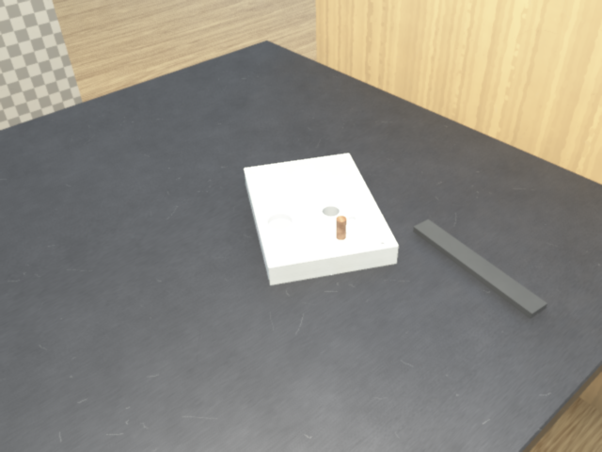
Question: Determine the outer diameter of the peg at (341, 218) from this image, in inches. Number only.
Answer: 0.5

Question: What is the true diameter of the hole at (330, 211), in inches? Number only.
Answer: 0.9

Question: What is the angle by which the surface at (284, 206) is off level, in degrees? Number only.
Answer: 0

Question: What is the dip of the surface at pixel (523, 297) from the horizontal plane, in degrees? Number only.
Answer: 0

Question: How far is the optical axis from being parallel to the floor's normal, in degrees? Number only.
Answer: 51

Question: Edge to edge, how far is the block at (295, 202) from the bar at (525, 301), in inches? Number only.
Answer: 1.6

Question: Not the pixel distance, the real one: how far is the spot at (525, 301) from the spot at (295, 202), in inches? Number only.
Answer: 11.8

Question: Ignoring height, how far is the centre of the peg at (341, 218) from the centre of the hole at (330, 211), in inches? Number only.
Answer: 2.1

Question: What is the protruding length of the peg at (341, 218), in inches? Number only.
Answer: 1.1

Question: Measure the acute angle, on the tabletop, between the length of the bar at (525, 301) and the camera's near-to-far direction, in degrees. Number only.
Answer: 33

